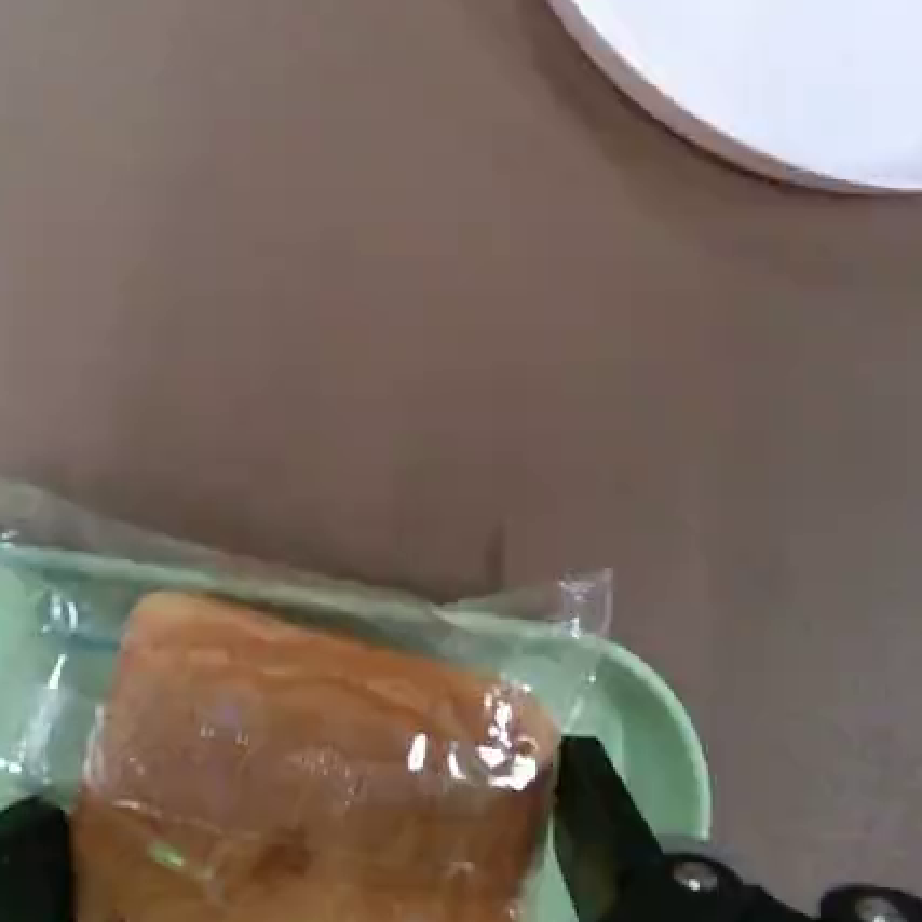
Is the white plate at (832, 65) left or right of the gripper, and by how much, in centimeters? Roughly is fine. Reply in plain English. Measured left/right from the fingertips, the white plate at (832, 65) sits 12 cm right.
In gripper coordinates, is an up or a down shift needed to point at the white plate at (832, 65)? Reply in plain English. To aim directly at the white plate at (832, 65), the end effector must shift, in its own frame, up.
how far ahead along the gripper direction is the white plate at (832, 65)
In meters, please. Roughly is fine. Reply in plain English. The gripper's remaining advance to be level with the white plate at (832, 65) is 0.05 m.
